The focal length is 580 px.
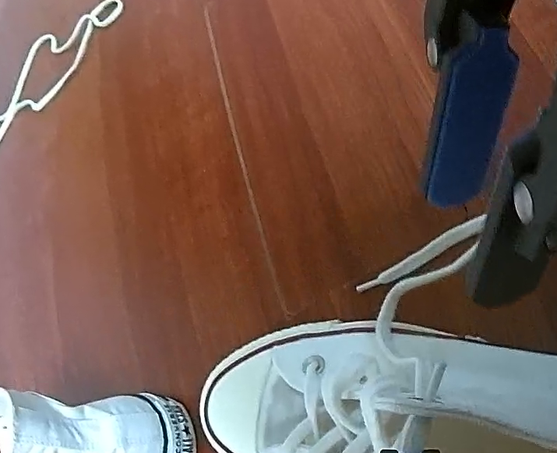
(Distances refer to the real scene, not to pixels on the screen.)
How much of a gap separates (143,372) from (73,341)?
100mm

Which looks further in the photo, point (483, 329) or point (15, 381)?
point (15, 381)

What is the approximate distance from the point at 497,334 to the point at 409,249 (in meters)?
0.069

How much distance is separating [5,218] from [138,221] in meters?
0.249

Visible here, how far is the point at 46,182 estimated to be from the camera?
56.7cm

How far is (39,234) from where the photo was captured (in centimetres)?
55.0

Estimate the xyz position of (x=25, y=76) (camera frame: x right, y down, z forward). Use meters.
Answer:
(-0.331, -0.199, 0.684)

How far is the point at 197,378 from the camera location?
37.6cm

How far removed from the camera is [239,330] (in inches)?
14.32

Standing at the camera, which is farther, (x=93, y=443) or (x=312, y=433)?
(x=93, y=443)

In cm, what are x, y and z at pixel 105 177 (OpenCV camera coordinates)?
(-15.4, -4.6, 50.0)

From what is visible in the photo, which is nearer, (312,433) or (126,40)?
(312,433)

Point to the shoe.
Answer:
(477,402)

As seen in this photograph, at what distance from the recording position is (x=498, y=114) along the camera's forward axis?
0.142 m

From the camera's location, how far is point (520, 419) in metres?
0.168

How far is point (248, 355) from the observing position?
1.016ft

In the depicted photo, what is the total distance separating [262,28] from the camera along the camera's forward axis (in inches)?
17.09

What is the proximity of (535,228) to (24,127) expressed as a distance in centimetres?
65.3
